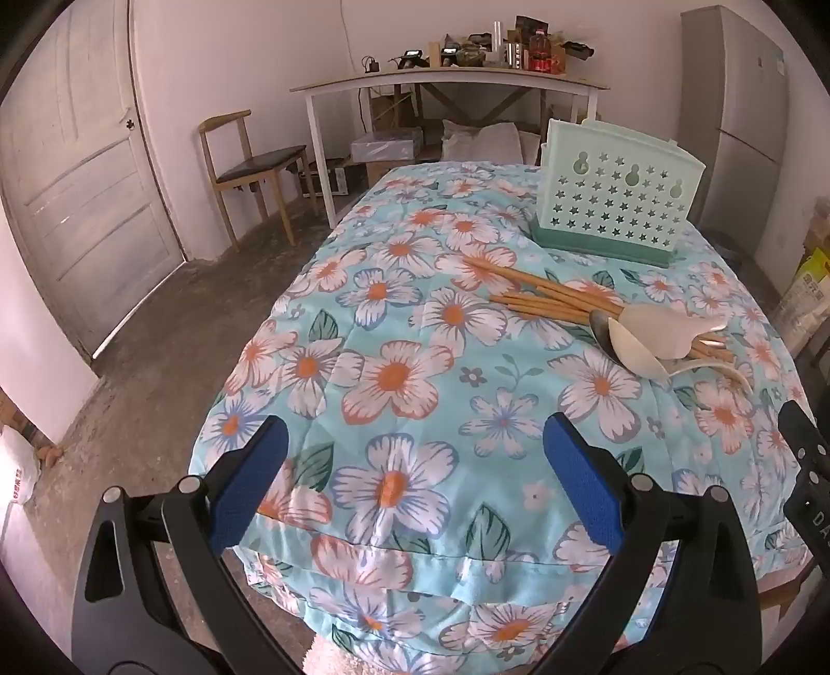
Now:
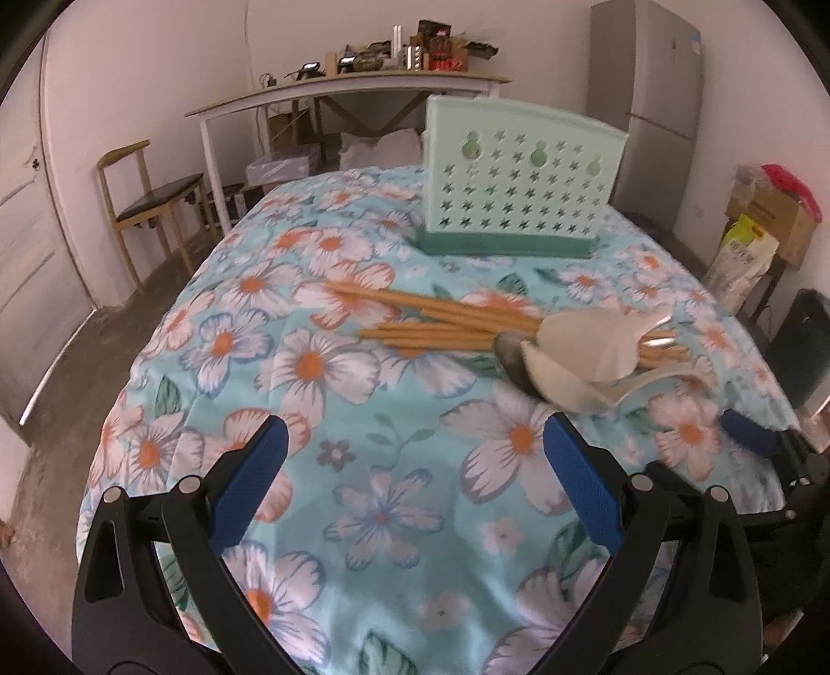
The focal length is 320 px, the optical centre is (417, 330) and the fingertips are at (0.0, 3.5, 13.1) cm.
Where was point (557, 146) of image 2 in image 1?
[648, 170]
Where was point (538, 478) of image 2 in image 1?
[609, 413]
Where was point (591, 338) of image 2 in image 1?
[658, 327]
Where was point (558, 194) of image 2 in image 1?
[646, 210]
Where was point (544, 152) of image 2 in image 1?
[637, 174]
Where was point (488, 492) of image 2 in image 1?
[576, 416]
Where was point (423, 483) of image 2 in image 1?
[532, 403]
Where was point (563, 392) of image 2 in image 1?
[635, 360]
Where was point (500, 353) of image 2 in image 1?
[592, 326]
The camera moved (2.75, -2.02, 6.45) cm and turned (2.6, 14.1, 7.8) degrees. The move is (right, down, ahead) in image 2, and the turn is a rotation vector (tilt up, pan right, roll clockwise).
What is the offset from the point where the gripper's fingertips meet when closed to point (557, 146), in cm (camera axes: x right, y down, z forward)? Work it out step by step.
In image 1: (648, 170)
Lens distortion: too large to triangulate
Estimated depth ≈ 21.8 cm
Right of the camera ≈ 11.8 cm
Down from the camera ≈ -15.5 cm
From the fingertips = (right, down, depth) - fingertips = (11.8, -15.5, 21.8) - (0.0, 3.5, 13.1) = (11.8, -19.0, 8.7) cm
If I closed now, would that point be between the fingertips? no
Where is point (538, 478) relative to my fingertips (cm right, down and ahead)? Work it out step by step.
In image 1: (609, 413)
Lens distortion: too large to triangulate
Estimated depth ≈ 12.6 cm
Right of the camera ≈ 5.5 cm
Down from the camera ≈ 6.7 cm
From the fingertips = (right, down, depth) - fingertips = (5.5, 6.7, 12.6) - (0.0, 3.5, 13.1) = (5.5, 3.2, -0.5) cm
If I closed now, would that point be between the fingertips? no
